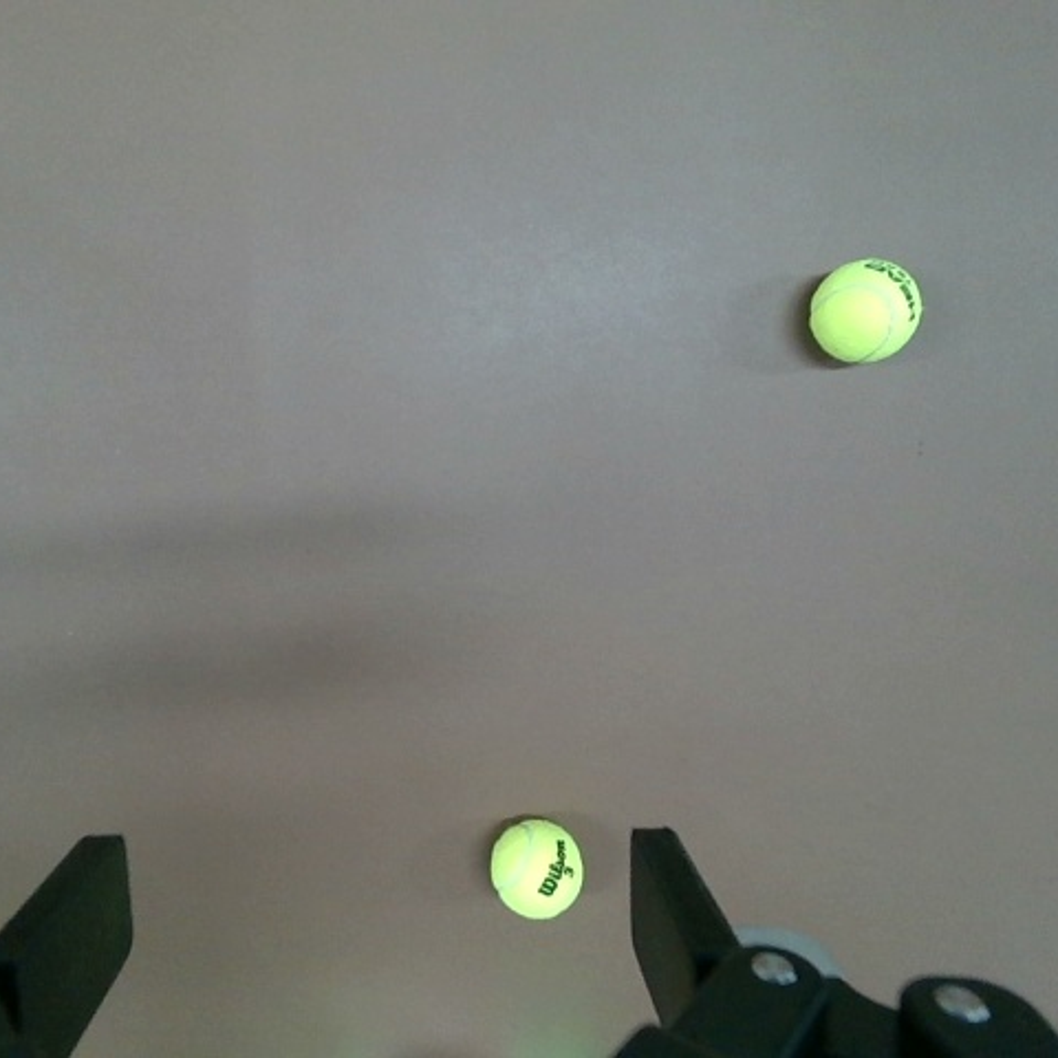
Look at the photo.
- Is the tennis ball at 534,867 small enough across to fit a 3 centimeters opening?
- no
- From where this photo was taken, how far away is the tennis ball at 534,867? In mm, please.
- approximately 602 millimeters
